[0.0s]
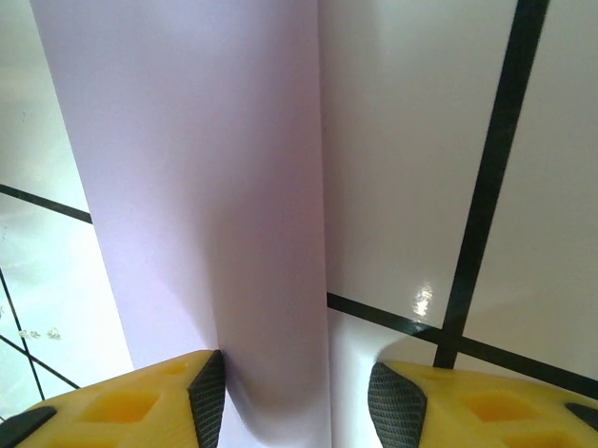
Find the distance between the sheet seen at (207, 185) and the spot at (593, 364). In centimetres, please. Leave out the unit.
7.3
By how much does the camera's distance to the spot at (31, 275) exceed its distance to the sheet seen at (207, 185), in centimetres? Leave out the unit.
6.4
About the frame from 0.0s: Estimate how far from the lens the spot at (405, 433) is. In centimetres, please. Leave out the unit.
7.3
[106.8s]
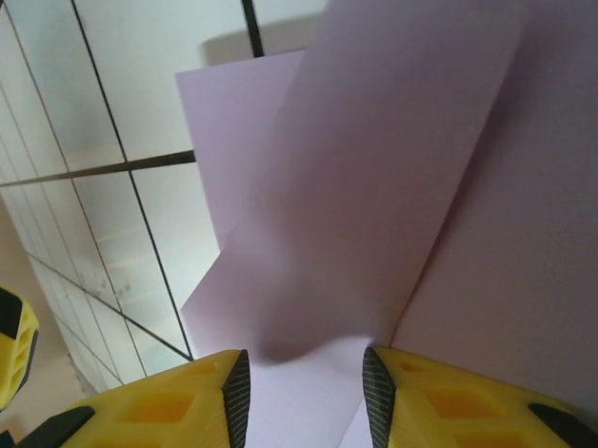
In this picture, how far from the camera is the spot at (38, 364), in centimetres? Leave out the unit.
60.7
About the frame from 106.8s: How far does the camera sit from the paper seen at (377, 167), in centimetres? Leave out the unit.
7.3
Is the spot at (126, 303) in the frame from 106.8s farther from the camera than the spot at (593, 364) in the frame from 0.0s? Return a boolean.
True
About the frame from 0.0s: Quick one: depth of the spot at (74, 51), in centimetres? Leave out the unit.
8.4
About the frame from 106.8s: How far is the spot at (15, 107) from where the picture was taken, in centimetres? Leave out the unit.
27.6
